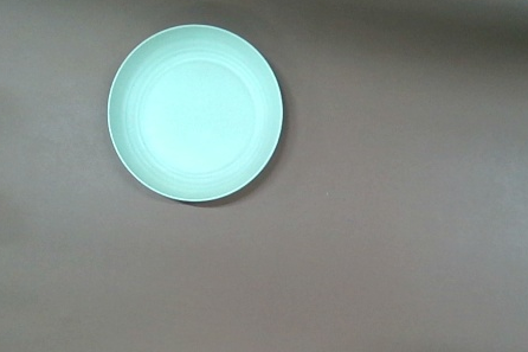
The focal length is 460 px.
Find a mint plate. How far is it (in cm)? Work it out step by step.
Pixel: (195, 114)
Opposite edges: (195, 25), (195, 202)
Size in the image = 202 - 25 = 177 px
True size ≈ 22.8 cm
Depth = focal length * true size / size in the image = 460 * 22.8 / 177 = 59.3 cm
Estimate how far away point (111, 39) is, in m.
0.61
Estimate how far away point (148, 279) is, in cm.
62.4
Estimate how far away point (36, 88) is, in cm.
61.5
